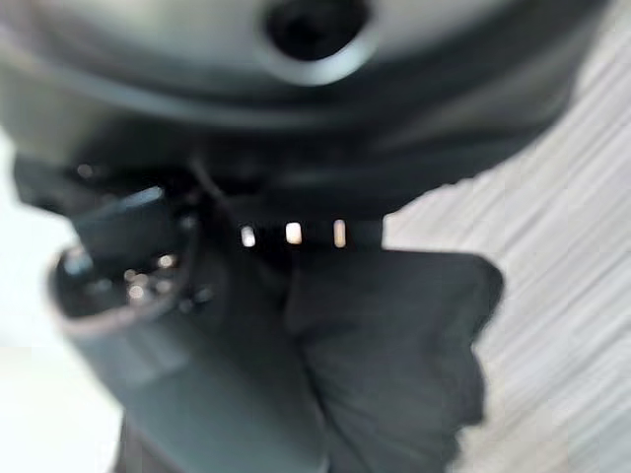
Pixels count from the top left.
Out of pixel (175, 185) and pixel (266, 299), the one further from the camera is pixel (266, 299).
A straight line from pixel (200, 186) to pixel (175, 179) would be 5 millimeters long.
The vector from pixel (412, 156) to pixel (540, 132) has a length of 27 millimeters.
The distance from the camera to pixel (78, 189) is 63 millimeters.
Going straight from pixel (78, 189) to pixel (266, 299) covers 51 millimeters.
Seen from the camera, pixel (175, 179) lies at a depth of 67 millimeters.
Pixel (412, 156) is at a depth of 62 millimeters.
